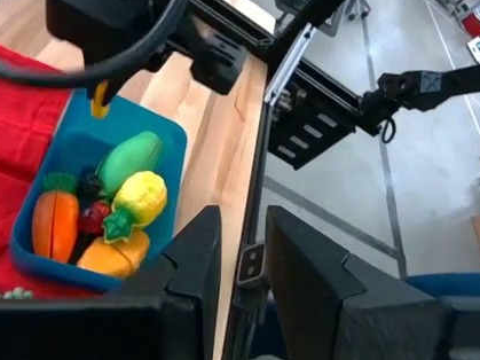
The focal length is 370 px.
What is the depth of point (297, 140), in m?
0.827
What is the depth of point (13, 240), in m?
0.265
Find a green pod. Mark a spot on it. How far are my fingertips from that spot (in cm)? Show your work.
Where the fingertips would meet: pixel (250, 225), depth ~ 11.0 cm
Green pod: pixel (133, 157), depth ~ 38.6 cm
Ahead = object depth - fingertip depth = 38.6 - 11.0 = 27.6 cm
Right of the fingertips ~ -9.5 cm
Down from the fingertips ~ -2.2 cm
Total distance = sqrt(ahead**2 + right**2 + down**2) = sqrt(27.6**2 + (-9.5)**2 + (-2.2)**2) = 29.3 cm
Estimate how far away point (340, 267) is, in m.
0.069
